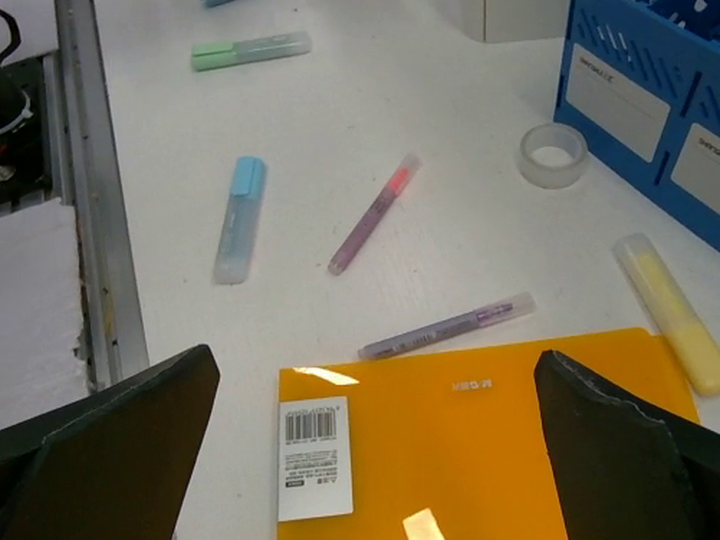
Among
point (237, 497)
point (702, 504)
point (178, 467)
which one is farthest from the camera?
point (237, 497)

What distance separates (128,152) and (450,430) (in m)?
0.389

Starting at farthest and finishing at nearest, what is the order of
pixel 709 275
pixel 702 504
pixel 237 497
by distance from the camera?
1. pixel 709 275
2. pixel 237 497
3. pixel 702 504

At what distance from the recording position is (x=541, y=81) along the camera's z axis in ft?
1.608

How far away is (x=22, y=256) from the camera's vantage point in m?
0.478

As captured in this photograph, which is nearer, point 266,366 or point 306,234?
point 266,366

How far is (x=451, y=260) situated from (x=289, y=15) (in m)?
0.363

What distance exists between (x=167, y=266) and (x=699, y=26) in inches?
16.40

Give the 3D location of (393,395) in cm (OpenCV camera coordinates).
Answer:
(2.1, 7.8, 34.7)

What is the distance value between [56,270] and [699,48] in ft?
1.552

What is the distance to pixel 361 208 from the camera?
0.444 m

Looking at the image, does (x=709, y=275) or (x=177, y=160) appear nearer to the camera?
(x=709, y=275)

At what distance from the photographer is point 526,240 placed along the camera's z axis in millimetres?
400

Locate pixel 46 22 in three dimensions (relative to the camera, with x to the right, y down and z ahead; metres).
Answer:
(-0.359, -0.284, 0.684)

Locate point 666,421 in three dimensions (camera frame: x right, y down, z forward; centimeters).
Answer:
(5.3, 2.6, 9.2)

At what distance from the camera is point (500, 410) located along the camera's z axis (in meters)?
0.331

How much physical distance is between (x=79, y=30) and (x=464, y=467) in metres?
0.655

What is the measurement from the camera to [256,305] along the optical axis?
1.344 ft

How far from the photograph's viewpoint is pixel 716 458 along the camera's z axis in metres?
0.074

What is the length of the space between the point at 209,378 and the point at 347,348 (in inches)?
9.06

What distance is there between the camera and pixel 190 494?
1.113ft

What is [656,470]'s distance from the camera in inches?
3.13

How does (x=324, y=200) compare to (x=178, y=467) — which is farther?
(x=324, y=200)
